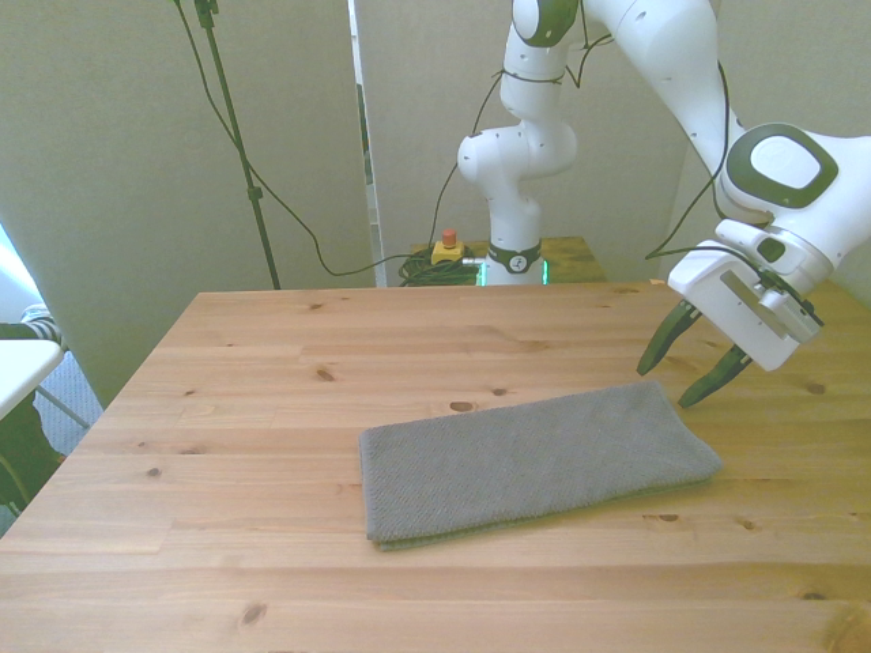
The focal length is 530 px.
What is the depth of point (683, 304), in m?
0.62
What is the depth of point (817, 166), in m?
0.56
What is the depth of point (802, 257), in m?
0.57
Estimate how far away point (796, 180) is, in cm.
56.9
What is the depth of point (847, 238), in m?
0.57
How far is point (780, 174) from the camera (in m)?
0.57
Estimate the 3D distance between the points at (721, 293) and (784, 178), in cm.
13.7
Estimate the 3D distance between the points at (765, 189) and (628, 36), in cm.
27.0
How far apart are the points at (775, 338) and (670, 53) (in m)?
0.38
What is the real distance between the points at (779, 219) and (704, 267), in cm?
11.3
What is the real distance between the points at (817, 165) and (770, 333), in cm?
19.4
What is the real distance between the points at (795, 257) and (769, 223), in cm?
6.9
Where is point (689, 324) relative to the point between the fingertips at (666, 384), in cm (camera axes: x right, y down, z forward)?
0.8, -7.5, -4.4
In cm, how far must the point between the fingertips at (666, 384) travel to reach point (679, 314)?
9.6
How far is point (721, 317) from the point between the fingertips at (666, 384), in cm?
10.6
